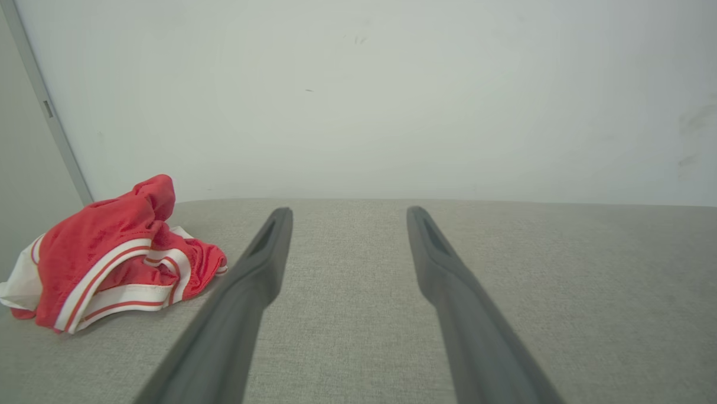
Which is farther away in this picture, the spot at pixel 260,255 or the spot at pixel 642,300?
The spot at pixel 642,300.
What depth would a depth sensor at the camera report for the spot at pixel 406,32? Measure in cm.
54.2 cm.
Next: the spot at pixel 518,261 or the spot at pixel 570,346, which is closer to the camera?
The spot at pixel 570,346.
In this image, which is closer: the spot at pixel 151,55 or the spot at pixel 162,200?
The spot at pixel 162,200.
I'd like to know the distance between the spot at pixel 260,255 and the spot at pixel 642,300. Measure in cm.
36.7 cm.
